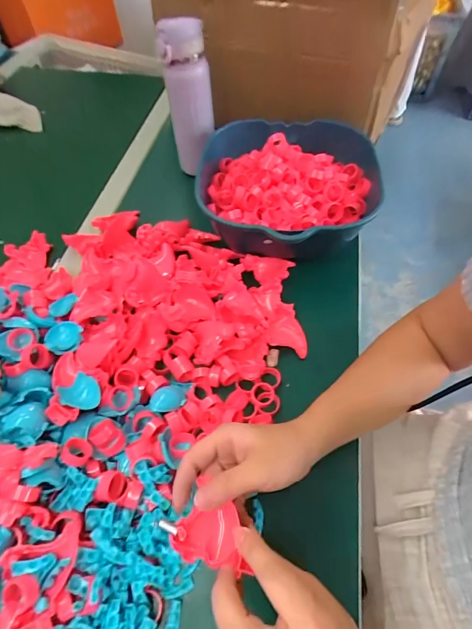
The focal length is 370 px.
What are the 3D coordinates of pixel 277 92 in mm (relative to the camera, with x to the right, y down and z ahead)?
(86, -458, 753)

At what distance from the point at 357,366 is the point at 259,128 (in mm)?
409

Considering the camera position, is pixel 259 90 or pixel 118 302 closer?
pixel 118 302

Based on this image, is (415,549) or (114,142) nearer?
(415,549)

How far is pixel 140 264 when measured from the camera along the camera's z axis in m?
0.445

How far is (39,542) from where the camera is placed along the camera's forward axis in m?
0.310

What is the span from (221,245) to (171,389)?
0.780 feet

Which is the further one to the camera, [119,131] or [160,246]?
[119,131]

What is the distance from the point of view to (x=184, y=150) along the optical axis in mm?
604

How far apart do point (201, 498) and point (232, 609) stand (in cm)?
8.0

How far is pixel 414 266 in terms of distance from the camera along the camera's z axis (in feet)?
4.772

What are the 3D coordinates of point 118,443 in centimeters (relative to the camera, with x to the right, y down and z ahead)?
(-11.7, 12.9, 36.5)

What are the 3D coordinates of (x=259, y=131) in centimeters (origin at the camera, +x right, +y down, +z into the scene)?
(3.8, -29.2, 58.6)

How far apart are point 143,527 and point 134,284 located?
25.8 cm

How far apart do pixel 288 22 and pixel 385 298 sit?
110.4cm

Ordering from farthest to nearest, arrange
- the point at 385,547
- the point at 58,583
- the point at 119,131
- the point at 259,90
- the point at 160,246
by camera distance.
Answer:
1. the point at 119,131
2. the point at 259,90
3. the point at 160,246
4. the point at 385,547
5. the point at 58,583

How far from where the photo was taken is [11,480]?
310mm

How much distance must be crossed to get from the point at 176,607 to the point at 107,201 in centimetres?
106.5

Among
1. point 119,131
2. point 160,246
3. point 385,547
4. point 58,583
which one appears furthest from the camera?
point 119,131

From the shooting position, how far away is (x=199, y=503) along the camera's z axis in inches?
11.27

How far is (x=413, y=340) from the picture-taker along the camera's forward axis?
0.393 metres

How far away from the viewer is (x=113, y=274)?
46.1cm

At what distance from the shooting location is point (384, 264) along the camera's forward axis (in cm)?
144.2
